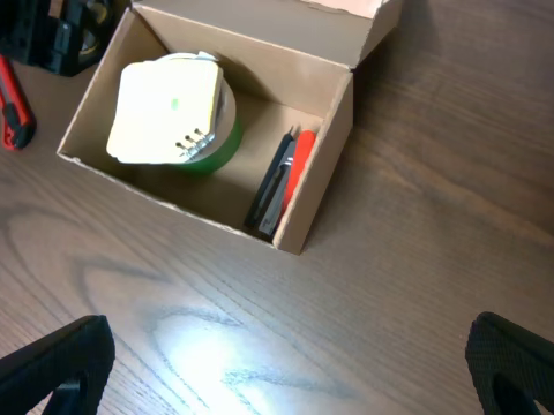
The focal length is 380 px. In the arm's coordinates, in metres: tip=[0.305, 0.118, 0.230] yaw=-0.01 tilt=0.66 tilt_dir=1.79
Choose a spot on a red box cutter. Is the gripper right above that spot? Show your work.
Red box cutter: at (20, 127)
Where the gripper would land: (334, 304)
Error right in the picture ~ -0.338 m
Error up in the picture ~ 0.181 m
Picture right, in the arm's axes = (cos(yaw), sin(yaw)) = (cos(-0.01), sin(-0.01)) = (1.000, -0.010)
Picture up, in the arm's axes = (-sin(yaw), cos(yaw)) = (0.010, 1.000)
Move = error right * picture right + error up * picture up = -0.338 * (1.000, -0.010) + 0.181 * (0.010, 1.000) = (-0.336, 0.184) m
Goal = tip + move = (0.305, 0.118) + (-0.336, 0.184) = (-0.031, 0.302) m
Length of the move = sqrt((-0.336)**2 + 0.184**2) = 0.383 m
Lined up (within 0.02 m)? 0.383 >= 0.02, so no
